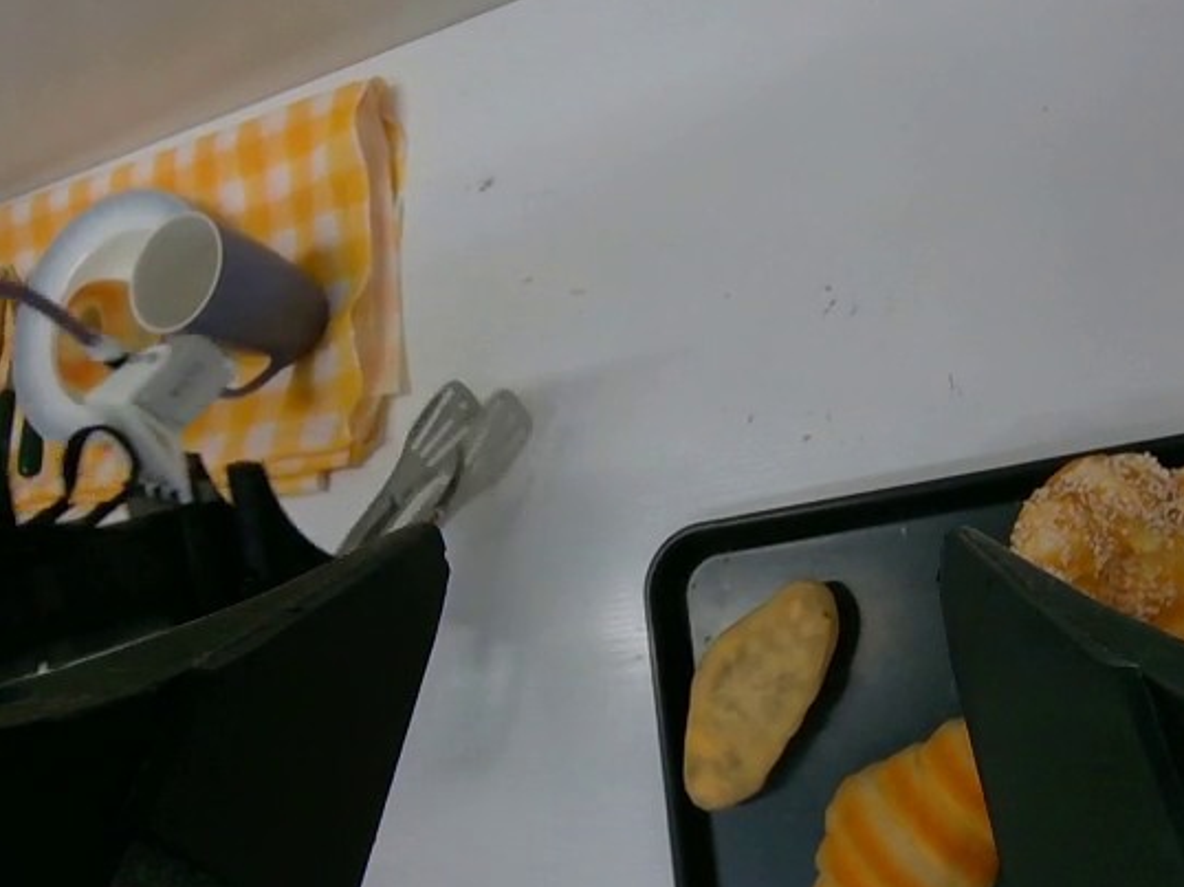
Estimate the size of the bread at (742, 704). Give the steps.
Physical size: about 12.9 cm
Opposite edges: (691, 796), (812, 581)
Apparent size = sqrt((812 - 691)^2 + (796 - 581)^2) = 247 px
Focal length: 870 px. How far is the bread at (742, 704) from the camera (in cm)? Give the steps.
Depth = focal length * physical size / apparent size = 870 * 12.9 / 247 = 45.4 cm
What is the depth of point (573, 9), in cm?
62.0
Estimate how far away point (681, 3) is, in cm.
58.9
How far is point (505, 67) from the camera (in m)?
0.630
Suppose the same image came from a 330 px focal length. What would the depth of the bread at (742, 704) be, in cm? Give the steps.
Depth = focal length * physical size / apparent size = 330 * 12.9 / 247 = 17.2 cm
